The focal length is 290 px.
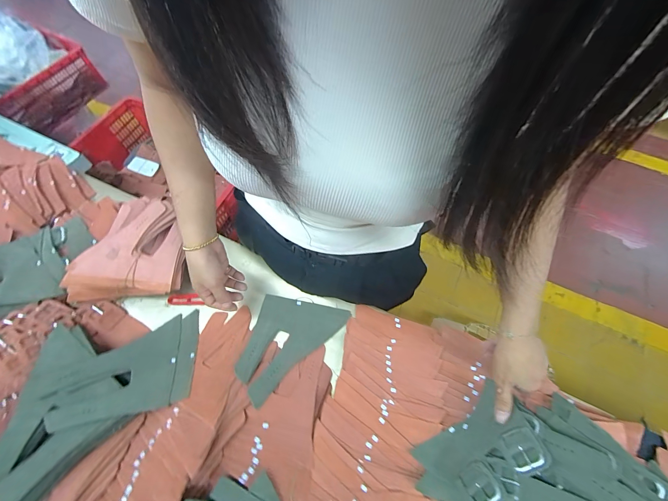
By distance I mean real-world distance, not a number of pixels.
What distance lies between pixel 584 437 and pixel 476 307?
0.90 metres

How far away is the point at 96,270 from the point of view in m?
0.49

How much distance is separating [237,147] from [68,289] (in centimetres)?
56.5

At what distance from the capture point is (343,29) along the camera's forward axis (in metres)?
0.16

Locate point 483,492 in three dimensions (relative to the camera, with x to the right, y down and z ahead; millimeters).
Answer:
(179, 291, 344)

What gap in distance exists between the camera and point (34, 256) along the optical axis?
54.6 centimetres

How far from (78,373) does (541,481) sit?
653 millimetres

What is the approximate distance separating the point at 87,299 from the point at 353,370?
1.690 ft

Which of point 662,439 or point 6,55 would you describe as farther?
point 6,55

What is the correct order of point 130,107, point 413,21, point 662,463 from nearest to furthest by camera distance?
point 413,21, point 662,463, point 130,107

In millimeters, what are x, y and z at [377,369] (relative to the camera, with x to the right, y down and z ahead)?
(75, 203, 491)

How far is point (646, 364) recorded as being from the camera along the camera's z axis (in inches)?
48.20

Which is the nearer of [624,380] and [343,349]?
[343,349]

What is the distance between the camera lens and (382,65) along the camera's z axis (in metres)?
0.17

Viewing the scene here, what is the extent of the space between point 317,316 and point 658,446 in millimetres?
553

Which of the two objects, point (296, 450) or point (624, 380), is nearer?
point (296, 450)

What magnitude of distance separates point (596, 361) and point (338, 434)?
1369mm

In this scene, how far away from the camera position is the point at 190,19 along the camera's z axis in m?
0.13

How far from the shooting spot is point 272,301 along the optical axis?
56.9 cm

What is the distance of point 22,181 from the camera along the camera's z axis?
1.979 ft

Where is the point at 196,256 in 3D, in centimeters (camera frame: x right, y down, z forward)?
(-20.3, 0.9, 42.3)

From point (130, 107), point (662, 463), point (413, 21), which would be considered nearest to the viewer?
point (413, 21)

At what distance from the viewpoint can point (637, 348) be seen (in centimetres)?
123.3
